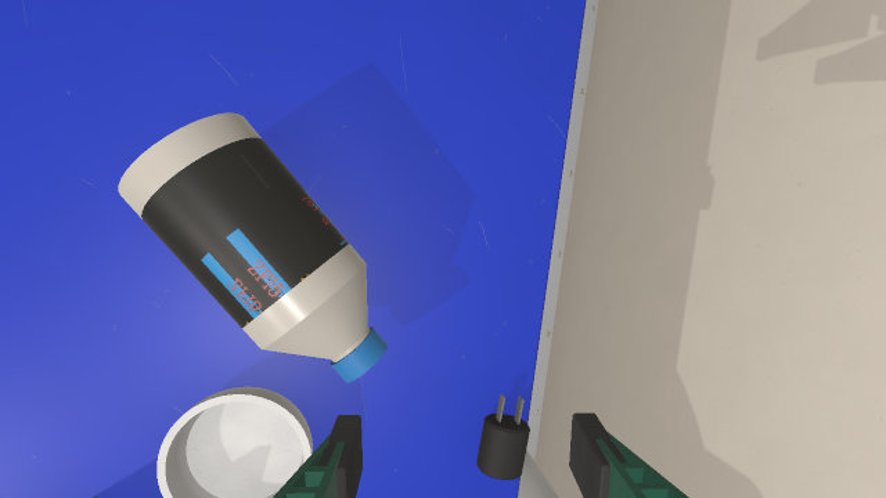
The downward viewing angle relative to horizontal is 80°.
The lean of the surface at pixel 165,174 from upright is 82°.
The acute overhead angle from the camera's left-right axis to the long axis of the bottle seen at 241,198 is 51°.
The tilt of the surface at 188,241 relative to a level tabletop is 31°.
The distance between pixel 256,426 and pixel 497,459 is 14.9cm.
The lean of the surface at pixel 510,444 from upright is 89°.
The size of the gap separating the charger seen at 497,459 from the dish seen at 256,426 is 10.3cm.
